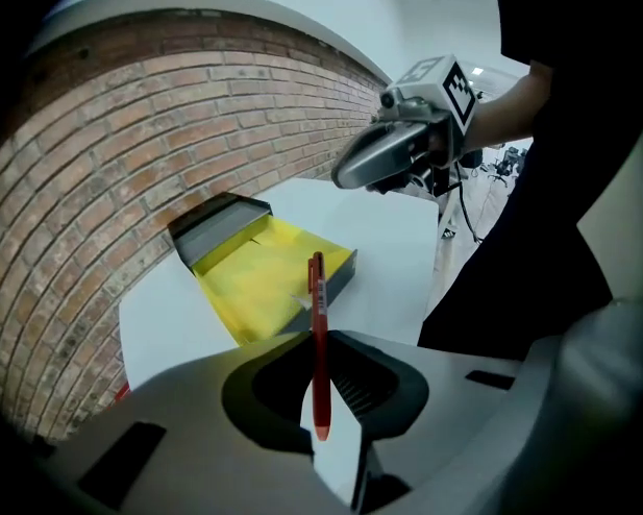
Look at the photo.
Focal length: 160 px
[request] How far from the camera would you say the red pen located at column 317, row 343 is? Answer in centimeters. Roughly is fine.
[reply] The red pen located at column 317, row 343 sits about 11 centimeters away.
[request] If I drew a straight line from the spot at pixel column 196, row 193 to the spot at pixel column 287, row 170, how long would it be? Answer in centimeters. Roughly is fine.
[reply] I'd say 39 centimeters.
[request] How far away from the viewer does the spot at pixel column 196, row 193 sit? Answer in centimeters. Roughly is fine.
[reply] Approximately 37 centimeters.
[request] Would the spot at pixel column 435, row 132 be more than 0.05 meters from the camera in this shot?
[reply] yep
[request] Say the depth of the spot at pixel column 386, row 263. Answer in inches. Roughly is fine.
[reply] It's roughly 11 inches from the lens.
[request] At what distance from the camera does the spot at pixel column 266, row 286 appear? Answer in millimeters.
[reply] Roughly 252 millimeters.
